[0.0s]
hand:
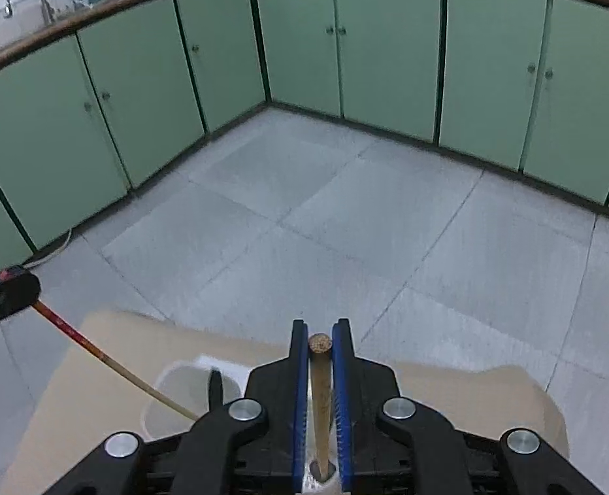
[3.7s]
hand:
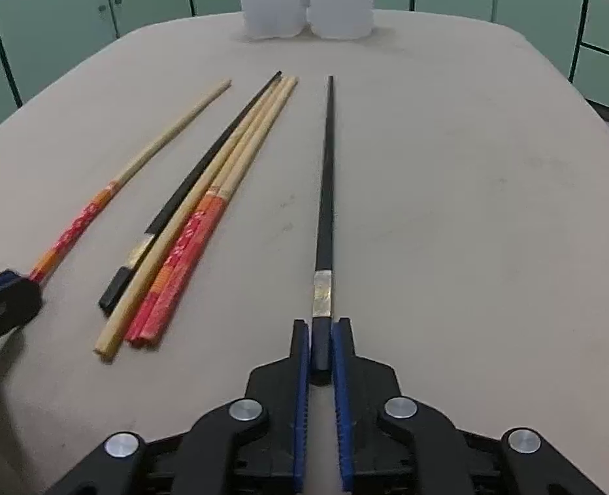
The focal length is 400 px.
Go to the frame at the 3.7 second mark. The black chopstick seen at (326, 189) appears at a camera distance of 0.19 meters.
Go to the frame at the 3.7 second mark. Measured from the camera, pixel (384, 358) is 0.13 meters away.
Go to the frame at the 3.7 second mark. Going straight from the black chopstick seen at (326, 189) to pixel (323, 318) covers 0.07 meters.
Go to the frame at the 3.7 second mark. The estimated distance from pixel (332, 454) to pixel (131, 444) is 0.06 meters.
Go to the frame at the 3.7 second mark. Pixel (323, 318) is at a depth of 0.14 meters.
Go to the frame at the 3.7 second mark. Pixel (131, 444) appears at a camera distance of 0.07 meters.
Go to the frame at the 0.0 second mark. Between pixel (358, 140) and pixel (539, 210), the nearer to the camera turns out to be pixel (539, 210).
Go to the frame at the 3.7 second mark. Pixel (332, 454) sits 0.11 meters from the camera.
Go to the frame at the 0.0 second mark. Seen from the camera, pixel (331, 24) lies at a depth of 1.47 meters.
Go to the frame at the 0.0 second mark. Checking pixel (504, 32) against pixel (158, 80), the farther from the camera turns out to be pixel (158, 80).
